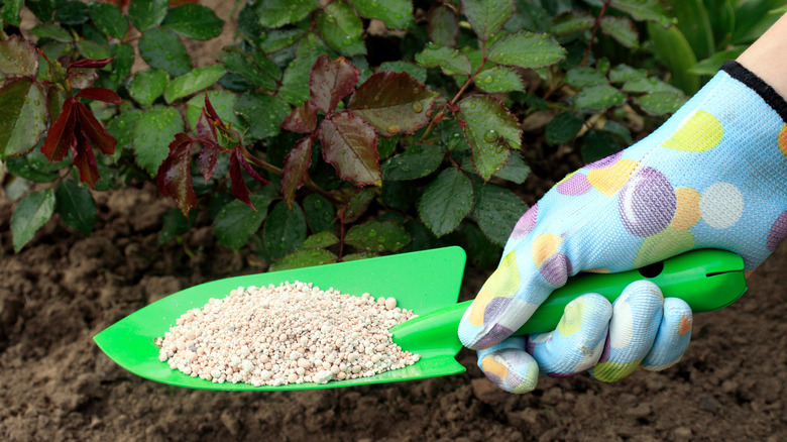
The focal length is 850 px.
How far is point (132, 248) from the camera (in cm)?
51.2
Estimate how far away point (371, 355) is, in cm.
37.2
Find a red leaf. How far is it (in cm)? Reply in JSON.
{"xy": [394, 103], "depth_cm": 35.1}
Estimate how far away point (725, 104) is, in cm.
32.5
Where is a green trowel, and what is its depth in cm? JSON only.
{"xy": [417, 293], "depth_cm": 40.0}
